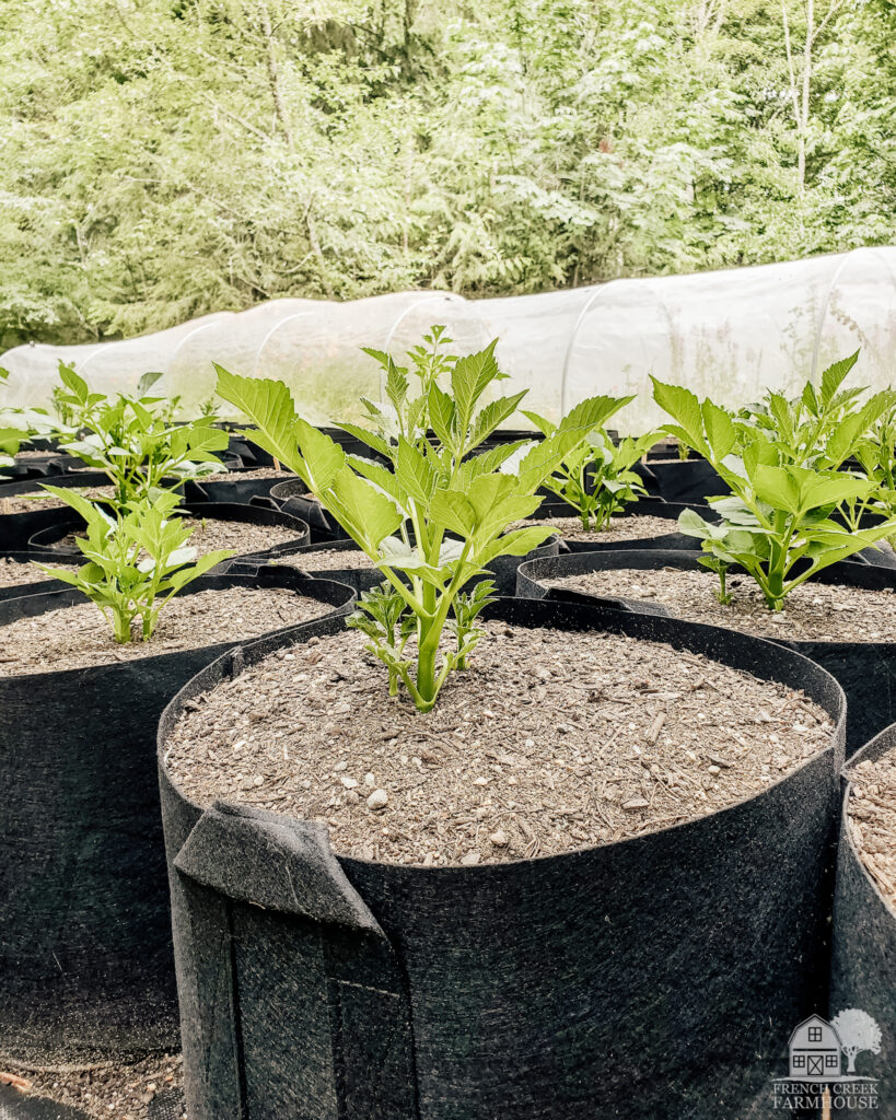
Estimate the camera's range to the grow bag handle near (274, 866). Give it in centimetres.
Close to 59.8 centimeters.
